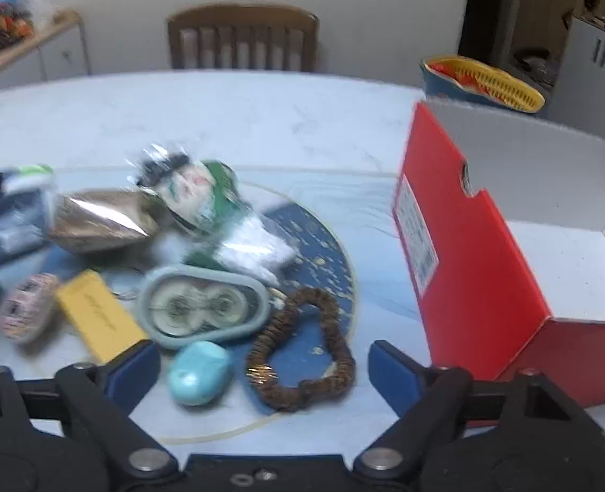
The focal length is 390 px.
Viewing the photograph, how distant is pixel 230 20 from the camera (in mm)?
1029

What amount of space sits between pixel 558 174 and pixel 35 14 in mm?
1339

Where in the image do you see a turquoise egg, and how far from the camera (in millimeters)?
(199, 372), 197 millimeters

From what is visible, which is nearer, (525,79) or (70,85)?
(70,85)

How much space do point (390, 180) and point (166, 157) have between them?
0.22 metres

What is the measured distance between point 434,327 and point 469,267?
0.06 m

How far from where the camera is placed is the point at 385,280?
0.29 metres

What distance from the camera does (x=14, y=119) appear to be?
465 millimetres

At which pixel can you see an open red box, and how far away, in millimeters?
(540, 232), 350 millimeters

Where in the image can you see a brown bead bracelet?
[302,354]

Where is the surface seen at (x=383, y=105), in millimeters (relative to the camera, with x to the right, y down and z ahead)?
(120, -202, 538)

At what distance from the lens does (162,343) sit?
0.21 metres

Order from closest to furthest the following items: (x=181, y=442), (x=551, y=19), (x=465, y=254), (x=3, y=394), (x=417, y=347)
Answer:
(x=3, y=394), (x=181, y=442), (x=465, y=254), (x=417, y=347), (x=551, y=19)

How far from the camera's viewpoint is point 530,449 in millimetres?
55

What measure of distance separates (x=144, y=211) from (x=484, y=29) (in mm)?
3183

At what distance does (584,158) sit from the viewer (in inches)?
12.15

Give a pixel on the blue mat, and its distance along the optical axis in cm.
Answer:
(318, 232), 32.3 cm

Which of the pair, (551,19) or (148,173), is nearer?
(148,173)

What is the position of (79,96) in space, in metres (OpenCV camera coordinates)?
(-0.347, -0.240, 0.519)

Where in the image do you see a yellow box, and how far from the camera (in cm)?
[99,311], 20.5 cm

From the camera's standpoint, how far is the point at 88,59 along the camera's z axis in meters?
1.10

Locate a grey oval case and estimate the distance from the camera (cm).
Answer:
(202, 309), 22.9 cm

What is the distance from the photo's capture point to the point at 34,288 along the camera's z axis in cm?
20.8
